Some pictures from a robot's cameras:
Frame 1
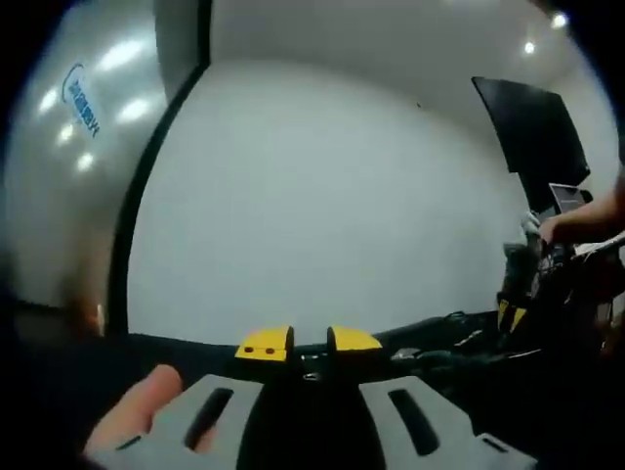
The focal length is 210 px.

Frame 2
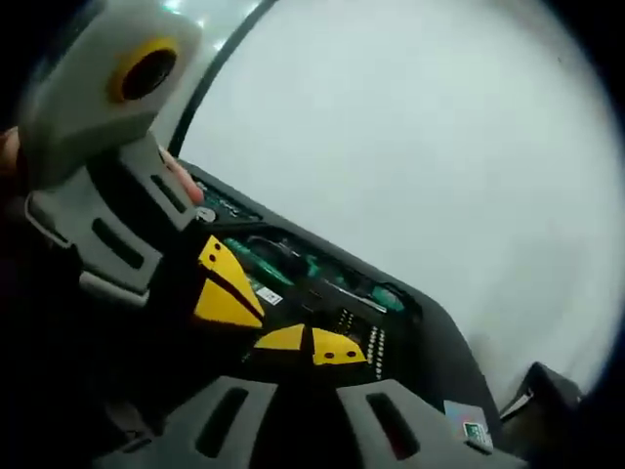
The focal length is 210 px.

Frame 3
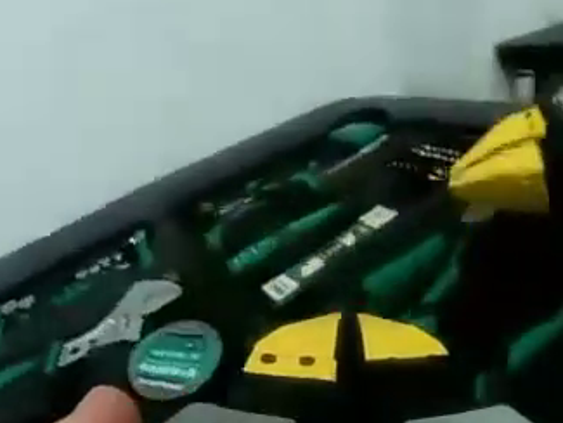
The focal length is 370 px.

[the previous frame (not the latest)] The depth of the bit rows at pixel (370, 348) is 0.16 m.
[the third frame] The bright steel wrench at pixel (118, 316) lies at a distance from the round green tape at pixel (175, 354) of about 0.07 m.
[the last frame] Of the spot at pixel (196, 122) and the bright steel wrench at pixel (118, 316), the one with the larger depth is the spot at pixel (196, 122).
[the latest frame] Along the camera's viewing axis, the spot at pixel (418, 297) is 0.17 m out.
